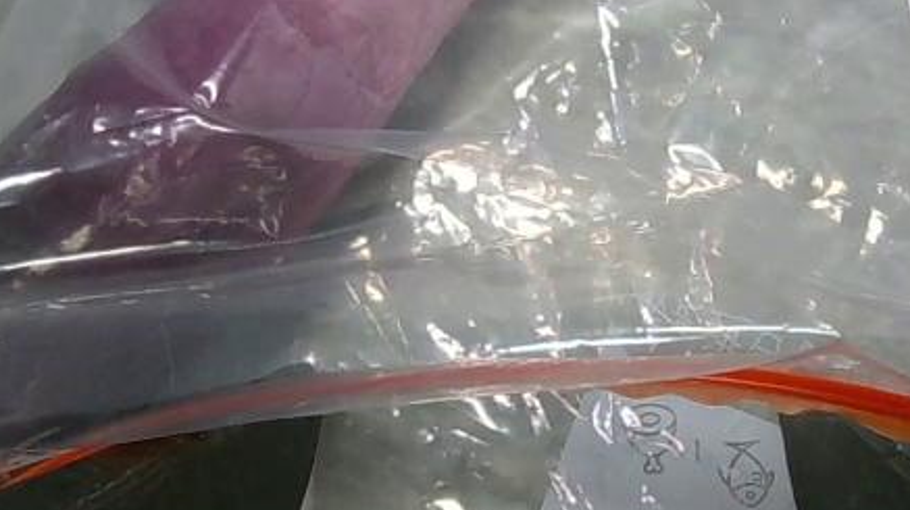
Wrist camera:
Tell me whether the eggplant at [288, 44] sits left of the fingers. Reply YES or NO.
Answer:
YES
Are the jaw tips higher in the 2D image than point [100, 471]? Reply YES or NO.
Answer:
YES
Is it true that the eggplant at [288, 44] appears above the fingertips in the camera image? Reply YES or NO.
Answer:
YES
